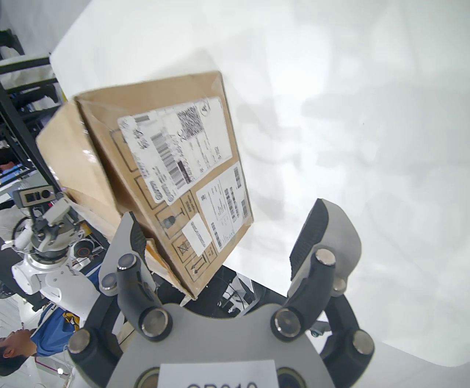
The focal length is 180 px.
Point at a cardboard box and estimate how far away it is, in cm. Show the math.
Position in the image: (154, 150)
Edges: (124, 85), (165, 269)
Span in pixels = √((165 − 124)² + (269 − 85)²) = 189 px
True span ≈ 17.3 cm
Distance from the camera = focal length × true span / span in pixels = 180 × 17.3 / 189 = 16.5 cm
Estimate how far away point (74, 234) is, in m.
0.334
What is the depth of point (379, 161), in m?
0.166
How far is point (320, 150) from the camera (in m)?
0.193
